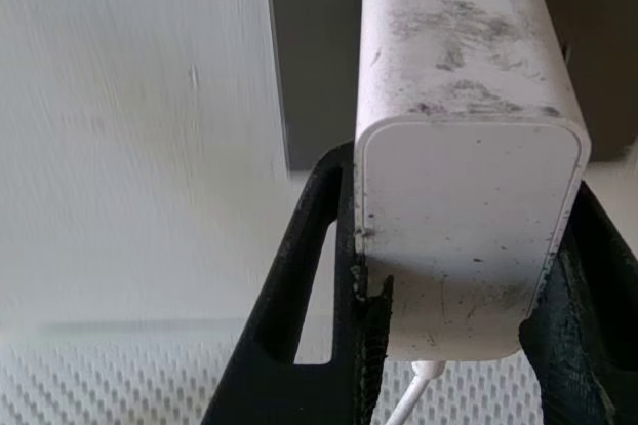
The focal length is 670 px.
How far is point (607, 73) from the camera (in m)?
0.148
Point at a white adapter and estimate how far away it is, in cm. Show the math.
Pixel: (473, 141)
Opposite edges: (355, 147), (588, 153)
Span in pixels = √((588 − 355)² + (153 − 147)²) = 233 px
Real span ≈ 3.0 cm
Depth = focal length × real span ÷ span in pixels = 670 × 3.0 ÷ 233 = 8.6 cm
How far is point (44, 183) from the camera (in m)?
0.171
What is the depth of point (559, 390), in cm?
9.1
